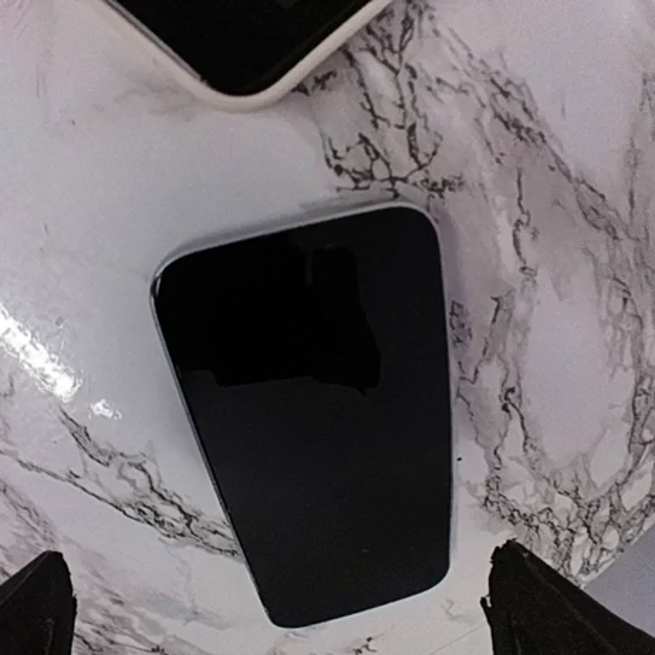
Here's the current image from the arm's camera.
<question>What displacement of the white case seen at (174, 67), in camera-frame left/right, up/down and forward/back, would make it coincide with the phone seen at (304, 333)?
[A] left 1 inch, up 2 inches, forward 1 inch [B] right 1 inch, down 2 inches, forward 1 inch [C] right 1 inch, up 2 inches, forward 1 inch [D] left 1 inch, down 2 inches, forward 1 inch</question>
<answer>[B]</answer>
<question>Would a finger opening of 4.8 inches be too small for the phone seen at (304, 333)?
[A] Yes [B] No</question>
<answer>[B]</answer>
